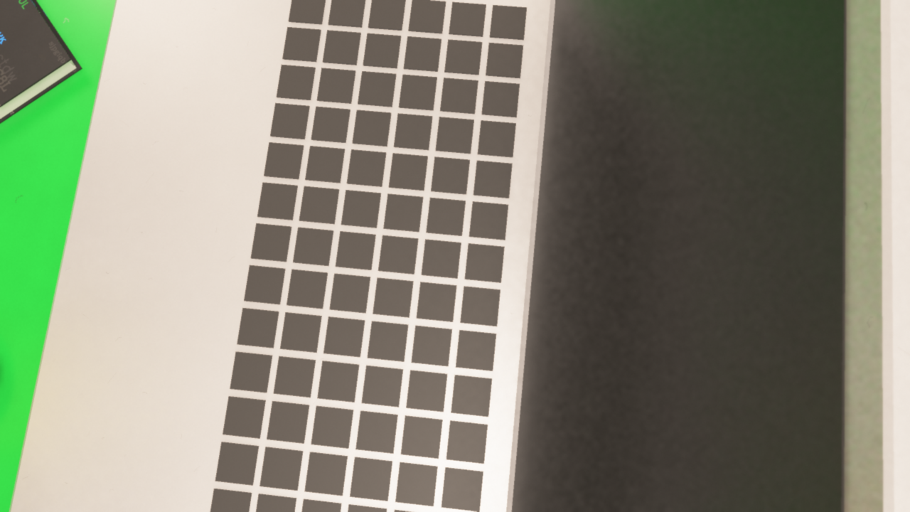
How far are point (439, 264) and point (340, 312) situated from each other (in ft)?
0.157

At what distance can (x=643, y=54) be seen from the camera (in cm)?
21.5

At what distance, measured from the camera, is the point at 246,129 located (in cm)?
32.0

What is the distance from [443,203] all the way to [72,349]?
0.174 metres

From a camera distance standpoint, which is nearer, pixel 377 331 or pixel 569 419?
pixel 569 419

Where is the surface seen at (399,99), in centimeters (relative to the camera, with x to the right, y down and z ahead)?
(-2.6, -7.2, 32.0)

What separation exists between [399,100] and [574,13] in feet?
0.283

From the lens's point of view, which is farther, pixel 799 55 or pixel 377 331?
pixel 377 331

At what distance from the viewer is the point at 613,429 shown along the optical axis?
0.654 feet

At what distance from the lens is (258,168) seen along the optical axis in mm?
317

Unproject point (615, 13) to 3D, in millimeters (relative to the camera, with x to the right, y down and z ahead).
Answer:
(56, -84, 243)

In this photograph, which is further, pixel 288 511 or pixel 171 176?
pixel 171 176

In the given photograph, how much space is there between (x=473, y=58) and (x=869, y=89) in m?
0.218

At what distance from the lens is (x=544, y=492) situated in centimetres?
24.5

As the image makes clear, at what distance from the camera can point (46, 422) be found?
0.300 m

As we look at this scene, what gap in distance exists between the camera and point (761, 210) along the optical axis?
14.6 cm

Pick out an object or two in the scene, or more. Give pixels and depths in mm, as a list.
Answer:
- laptop (485, 261): 304 mm

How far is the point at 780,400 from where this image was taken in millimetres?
133
